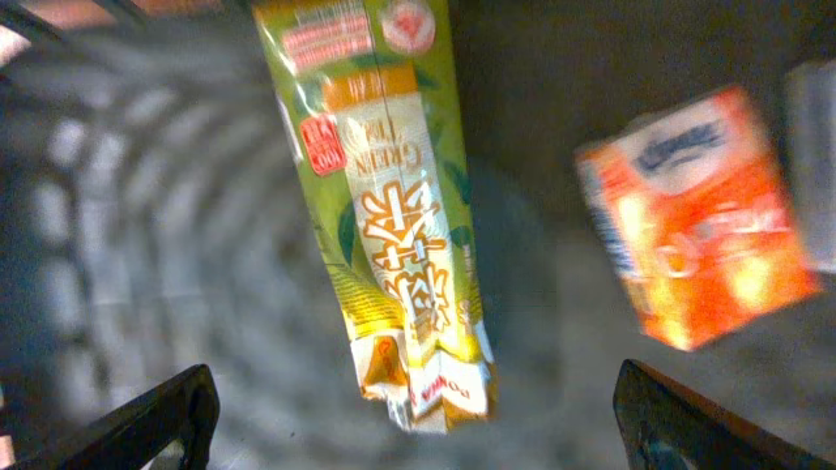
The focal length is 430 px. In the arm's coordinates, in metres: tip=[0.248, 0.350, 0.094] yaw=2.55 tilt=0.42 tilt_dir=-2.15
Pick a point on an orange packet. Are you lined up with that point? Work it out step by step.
Orange packet: at (683, 188)
Going straight down, the gripper lands at: (416, 314)
Gap right in the picture ≈ 0.084 m
Gap up in the picture ≈ 0.048 m
Picture right, in the arm's axes = (cos(yaw), sin(yaw)) = (cos(2.55), sin(2.55)) = (-0.830, 0.558)
Picture up, in the arm's axes = (-sin(yaw), cos(yaw)) = (-0.558, -0.830)
Move = gap right * picture right + gap up * picture up = 0.084 * (-0.830, 0.558) + 0.048 * (-0.558, -0.830) = (-0.097, 0.007) m
Target = tip + move = (0.248, 0.350) + (-0.097, 0.007) = (0.151, 0.357) m
Distance to move = sqrt((-0.097)^2 + 0.007^2) = 0.097 m
Lined up (within 0.02 m)? 0.097 >= 0.02, so no
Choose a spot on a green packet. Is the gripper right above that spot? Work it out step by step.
Green packet: at (358, 52)
Going straight down, the gripper lands at: (416, 314)
Gap right in the picture ≈ -0.016 m
Gap up in the picture ≈ 0.082 m
Picture right, in the arm's axes = (cos(yaw), sin(yaw)) = (cos(2.55), sin(2.55)) = (-0.830, 0.558)
Picture up, in the arm's axes = (-sin(yaw), cos(yaw)) = (-0.558, -0.830)
Move = gap right * picture right + gap up * picture up = -0.016 * (-0.830, 0.558) + 0.082 * (-0.558, -0.830) = (-0.032, -0.077) m
Target = tip + move = (0.248, 0.350) + (-0.032, -0.077) = (0.216, 0.273) m
Distance to move = sqrt((-0.032)^2 + (-0.077)^2) = 0.083 m
Lined up (within 0.02 m)? 0.083 >= 0.02, so no
